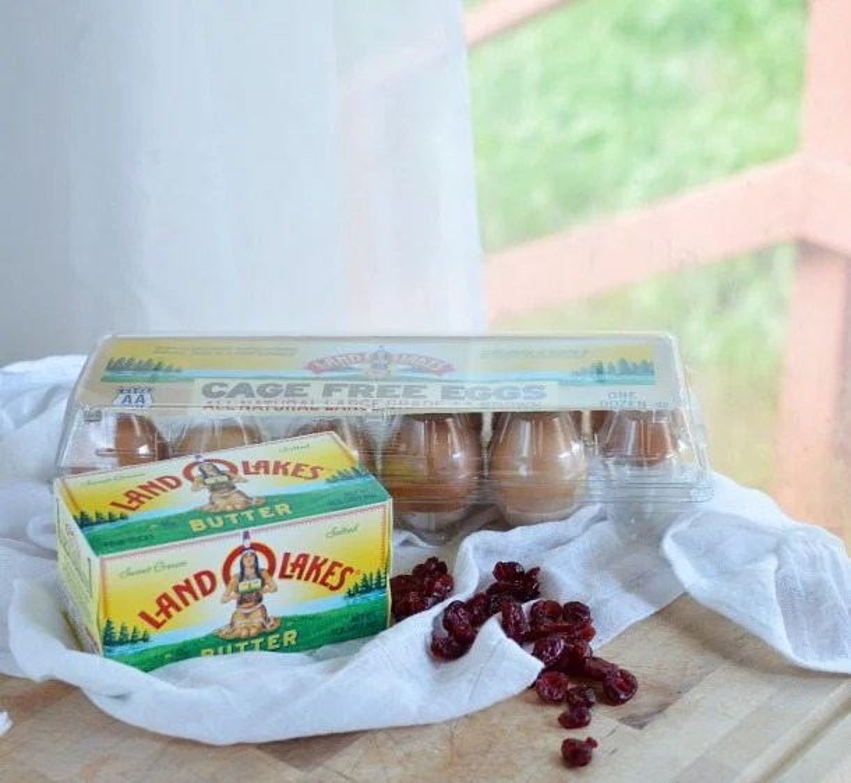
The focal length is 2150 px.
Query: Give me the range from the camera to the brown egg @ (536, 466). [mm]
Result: 961 mm
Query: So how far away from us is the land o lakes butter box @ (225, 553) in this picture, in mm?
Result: 853 mm
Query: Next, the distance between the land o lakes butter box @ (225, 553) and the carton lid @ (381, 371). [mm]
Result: 172 mm
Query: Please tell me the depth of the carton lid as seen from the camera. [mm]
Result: 997 mm
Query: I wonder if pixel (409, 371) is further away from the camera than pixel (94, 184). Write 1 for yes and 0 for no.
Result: 0
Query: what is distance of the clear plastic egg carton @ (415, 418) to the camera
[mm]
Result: 968 mm
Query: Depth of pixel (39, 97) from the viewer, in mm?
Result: 1216 mm
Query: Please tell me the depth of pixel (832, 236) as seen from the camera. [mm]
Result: 1304 mm
